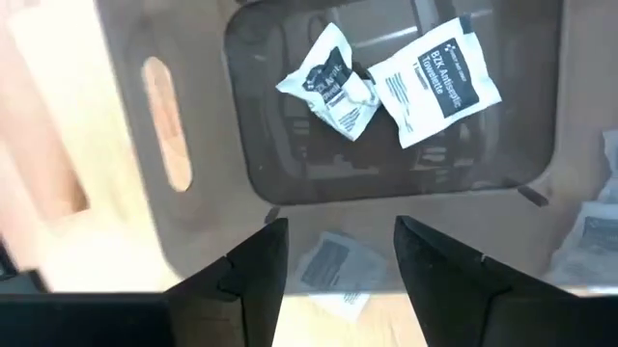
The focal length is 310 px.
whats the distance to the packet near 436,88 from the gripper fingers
Distance is 98 millimetres.
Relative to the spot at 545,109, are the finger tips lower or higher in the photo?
In the photo, the finger tips appear lower than the spot at 545,109.
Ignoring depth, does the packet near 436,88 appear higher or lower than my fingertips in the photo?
The packet near 436,88 is higher in the photo.
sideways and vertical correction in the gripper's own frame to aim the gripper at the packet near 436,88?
Go 54 millimetres to the right and 42 millimetres up.
